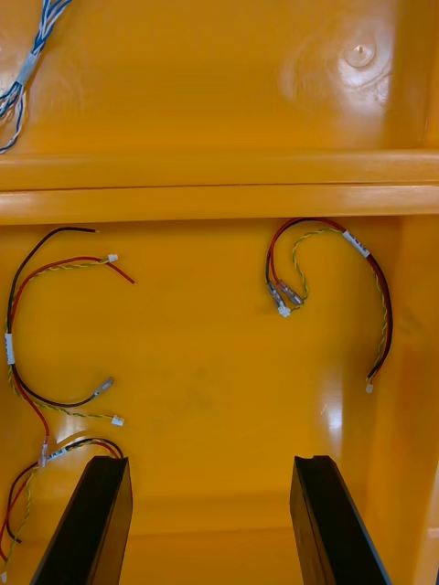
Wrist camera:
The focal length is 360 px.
### I want to know how far the point at column 192, row 349 is from the camera. Give it in inches. Leave out the unit.
10.2

### From the camera's point of view, which is nearer: the point at column 144, row 387 or the point at column 269, row 207?
point at column 269, row 207

### Checking: how far is the point at column 42, row 22 from my camera right now (inches)? Leave out the unit.
7.7

### What distance is the point at column 44, row 14 from the camera at (inches)? Leave out the unit.
7.6

### What's the distance from my viewpoint to the point at column 181, row 573 (inches)? Leave out the unit.
11.3

### Depth estimate for the point at column 220, row 455, please. Give it in inches. Leave out the unit.
11.2

